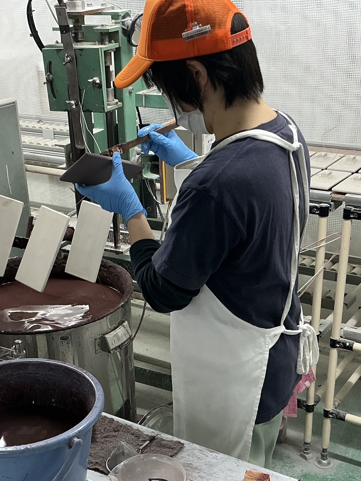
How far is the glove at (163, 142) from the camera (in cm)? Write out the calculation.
Endpoints: (138, 130), (195, 157)
True span ≈ 13.5 cm
Apparent span = √((195 - 138)² + (157 - 130)²) = 63 px
Focal length ≈ 720 px
Depth = focal length · true span / apparent span = 720 · 13.5 / 63 = 154.3 cm
